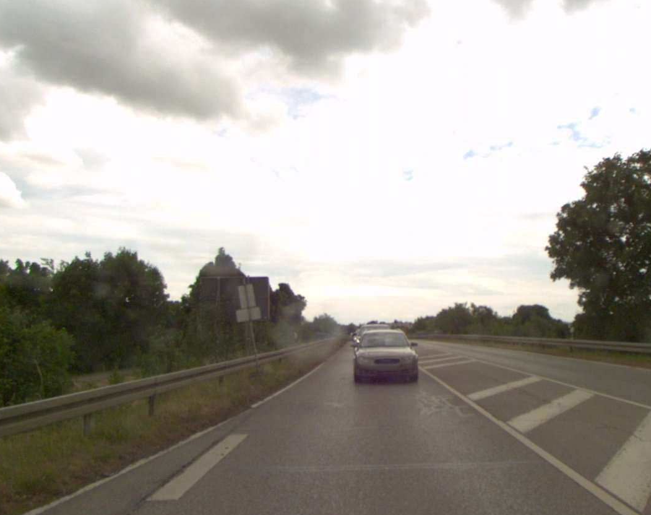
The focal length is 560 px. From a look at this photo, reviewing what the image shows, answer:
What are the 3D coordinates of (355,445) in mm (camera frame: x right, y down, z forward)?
(434, 2637, 7591)

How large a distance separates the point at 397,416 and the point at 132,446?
4.75 m

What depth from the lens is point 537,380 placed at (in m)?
15.0

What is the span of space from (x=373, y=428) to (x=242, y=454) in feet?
8.06

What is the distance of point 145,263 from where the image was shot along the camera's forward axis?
156ft

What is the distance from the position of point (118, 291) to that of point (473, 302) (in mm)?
50018

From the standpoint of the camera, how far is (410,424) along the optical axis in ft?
29.9

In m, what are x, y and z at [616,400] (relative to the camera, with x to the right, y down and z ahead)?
(5.93, 2.90, 10.76)

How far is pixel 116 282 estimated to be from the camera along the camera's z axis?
4289 cm

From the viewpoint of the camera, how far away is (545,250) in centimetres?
2905

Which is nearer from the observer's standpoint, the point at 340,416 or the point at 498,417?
the point at 498,417

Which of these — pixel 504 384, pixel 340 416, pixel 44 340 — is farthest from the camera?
pixel 44 340

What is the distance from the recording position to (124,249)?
44.4 meters

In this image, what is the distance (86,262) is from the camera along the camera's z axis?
145 ft

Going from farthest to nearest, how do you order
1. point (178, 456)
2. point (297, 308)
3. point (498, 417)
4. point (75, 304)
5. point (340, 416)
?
point (297, 308)
point (75, 304)
point (340, 416)
point (498, 417)
point (178, 456)

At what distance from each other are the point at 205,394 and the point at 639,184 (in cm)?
2144

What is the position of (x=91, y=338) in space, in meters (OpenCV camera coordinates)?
(-16.96, 6.13, 42.00)

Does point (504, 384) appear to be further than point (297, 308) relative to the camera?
No

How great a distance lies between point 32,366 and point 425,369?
15279 millimetres

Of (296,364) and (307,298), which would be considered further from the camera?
(307,298)

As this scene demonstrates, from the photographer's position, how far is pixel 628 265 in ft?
81.8

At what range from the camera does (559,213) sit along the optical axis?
27942mm

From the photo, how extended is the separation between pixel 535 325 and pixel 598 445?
3771 cm
